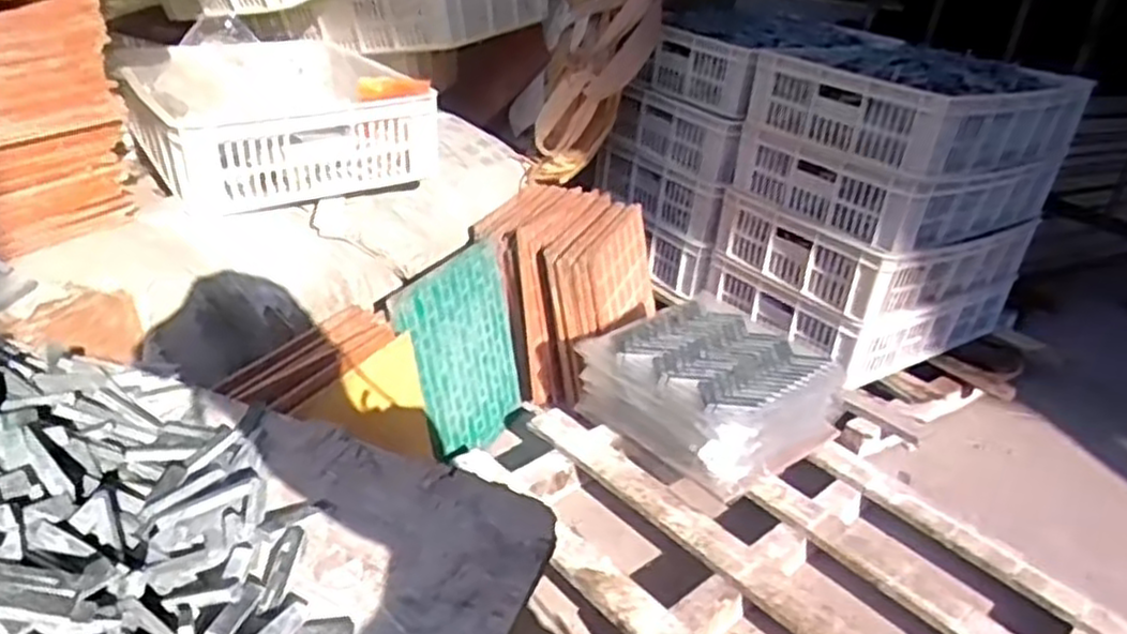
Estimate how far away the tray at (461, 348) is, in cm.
129.3
